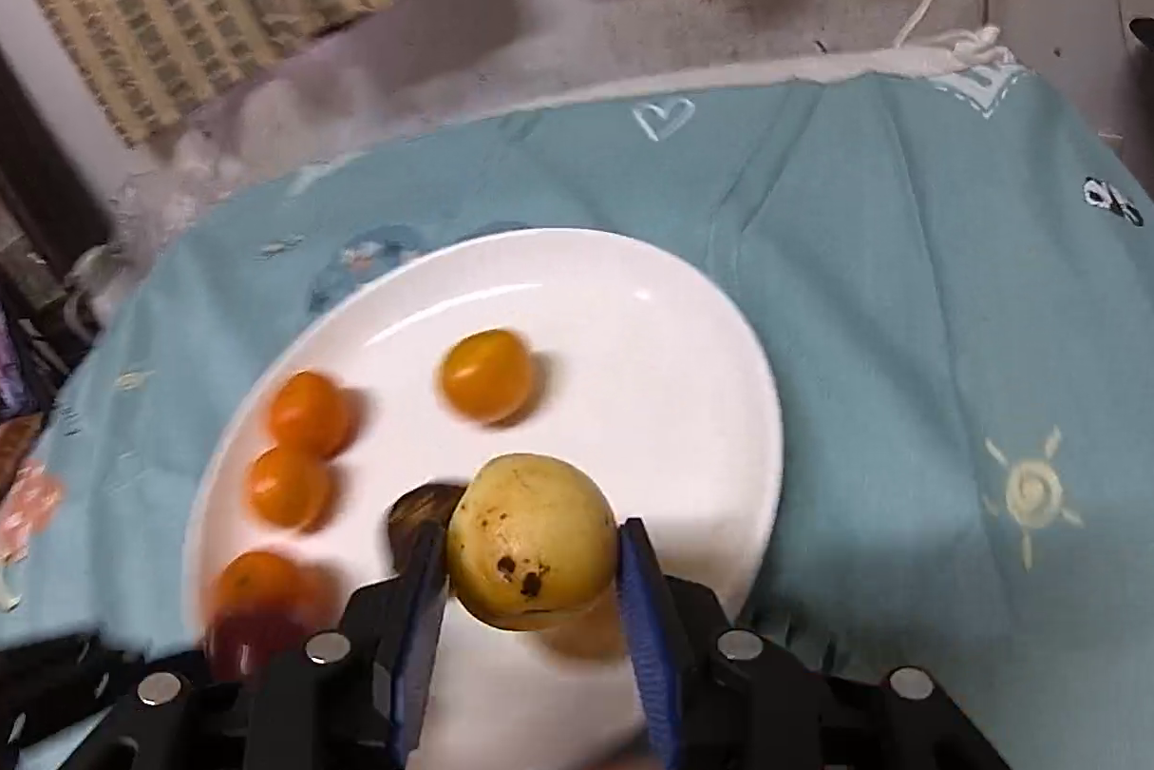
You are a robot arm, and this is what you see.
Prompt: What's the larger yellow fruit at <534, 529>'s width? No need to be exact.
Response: 3 centimetres

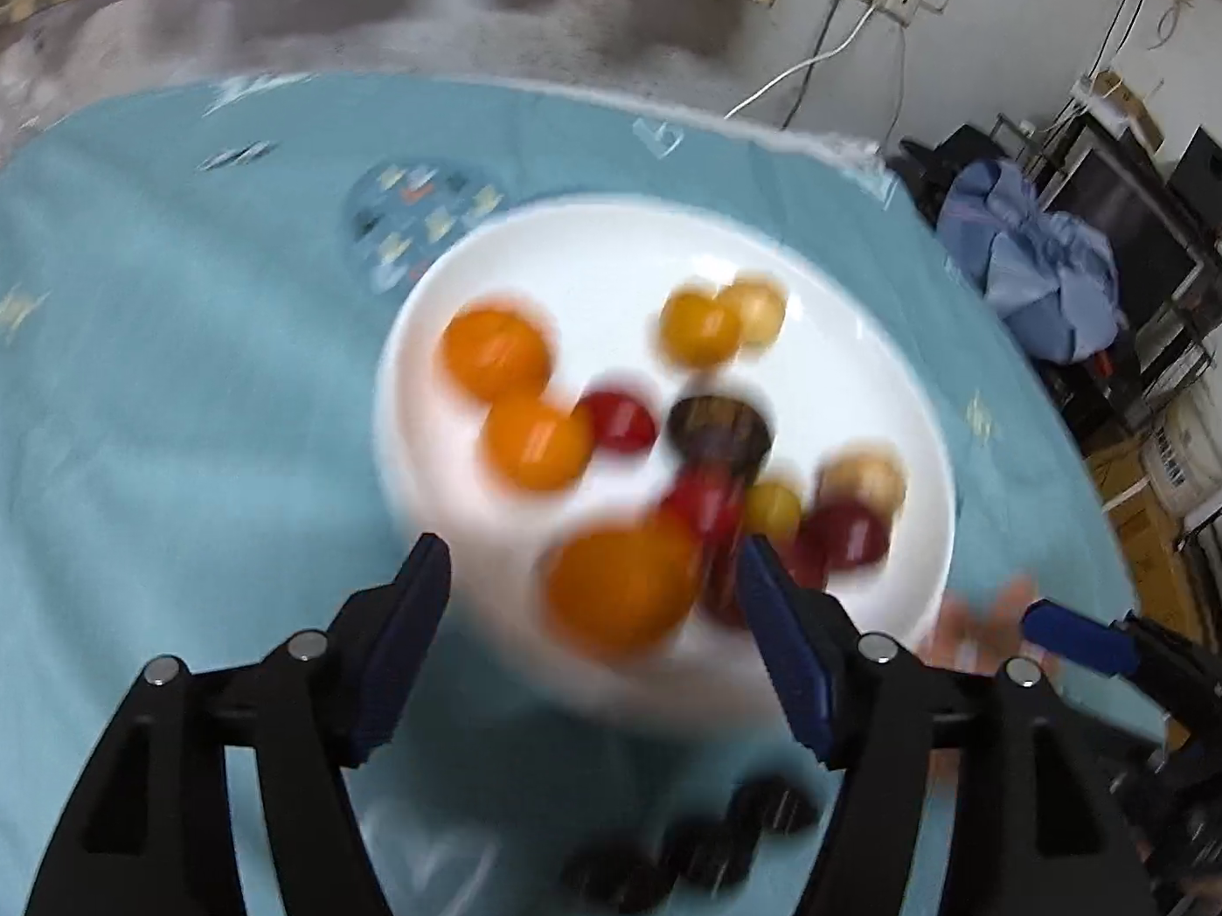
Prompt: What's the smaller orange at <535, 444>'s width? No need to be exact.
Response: 4 centimetres

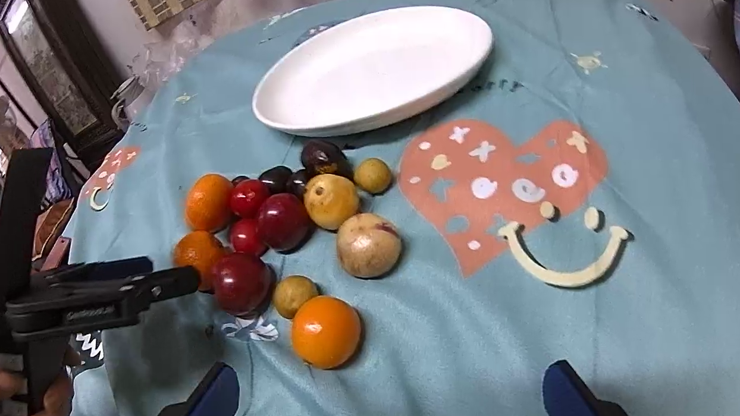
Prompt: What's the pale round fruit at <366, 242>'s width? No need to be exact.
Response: 4 centimetres

